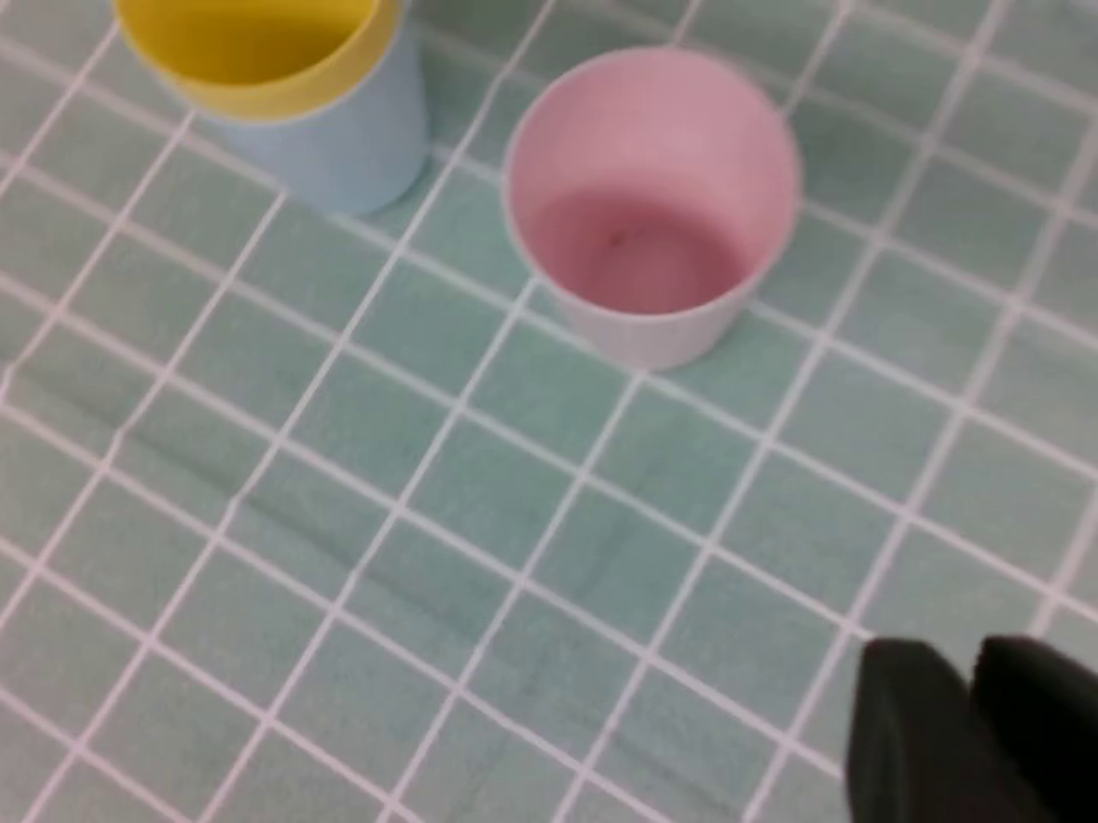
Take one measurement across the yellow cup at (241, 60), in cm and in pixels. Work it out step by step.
Actual size ≈ 6.6 cm
Edge pixels: (146, 60), (378, 60)
Apparent size = 378 - 146 = 232 px
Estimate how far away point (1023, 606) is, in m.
0.340
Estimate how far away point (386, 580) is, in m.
0.365
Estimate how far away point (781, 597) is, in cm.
34.9
